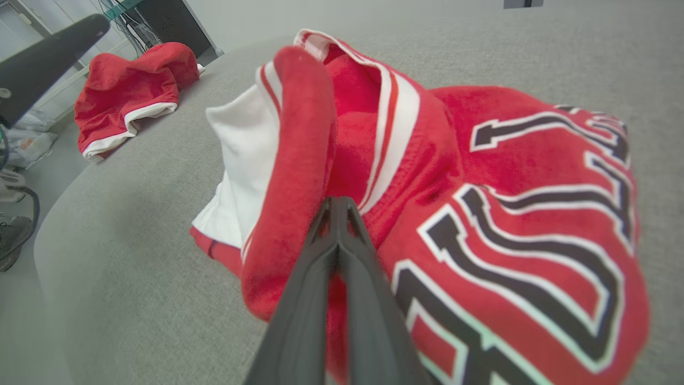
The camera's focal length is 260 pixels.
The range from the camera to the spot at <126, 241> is 21.5 cm.
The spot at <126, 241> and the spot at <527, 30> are 38.0 cm apart.
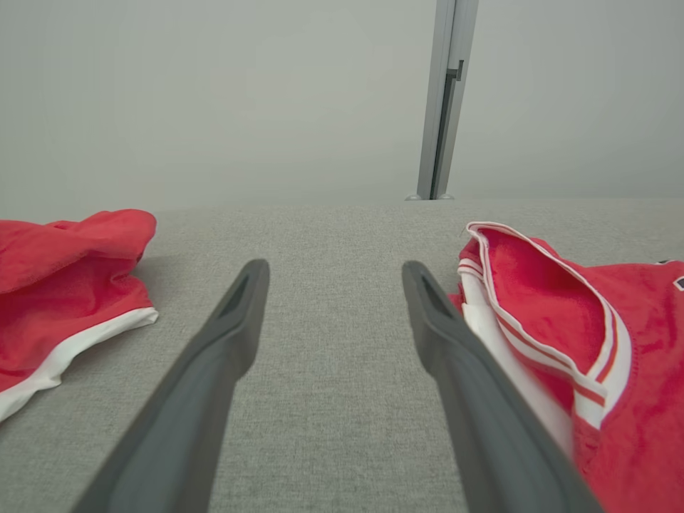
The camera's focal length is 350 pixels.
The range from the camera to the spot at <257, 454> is 19.3 cm.
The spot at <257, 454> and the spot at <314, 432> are 3.3 cm apart.
